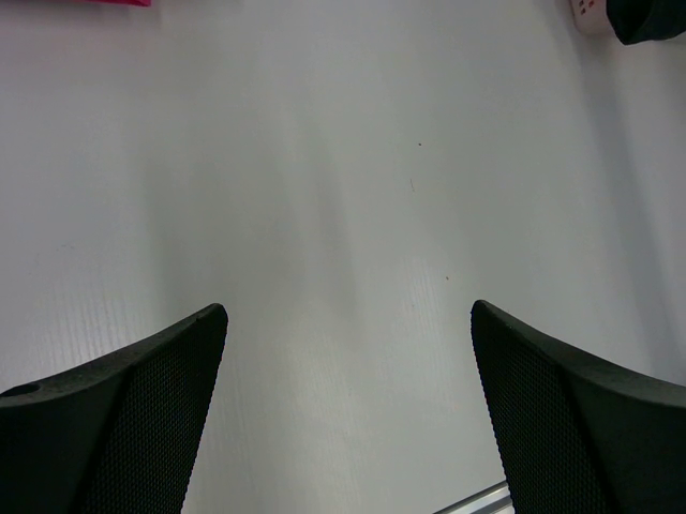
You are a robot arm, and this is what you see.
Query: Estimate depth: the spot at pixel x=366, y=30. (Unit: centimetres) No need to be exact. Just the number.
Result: 42
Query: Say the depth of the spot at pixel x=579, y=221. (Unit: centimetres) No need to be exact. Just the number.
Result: 50
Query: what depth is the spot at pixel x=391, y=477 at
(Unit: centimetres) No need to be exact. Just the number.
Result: 36
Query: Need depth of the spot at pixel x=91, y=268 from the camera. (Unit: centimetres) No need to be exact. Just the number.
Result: 30
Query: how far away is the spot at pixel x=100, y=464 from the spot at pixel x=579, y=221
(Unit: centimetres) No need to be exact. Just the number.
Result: 54
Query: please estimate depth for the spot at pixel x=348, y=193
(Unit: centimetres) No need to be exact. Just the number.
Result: 38
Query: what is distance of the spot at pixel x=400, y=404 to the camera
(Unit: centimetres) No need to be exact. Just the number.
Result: 37
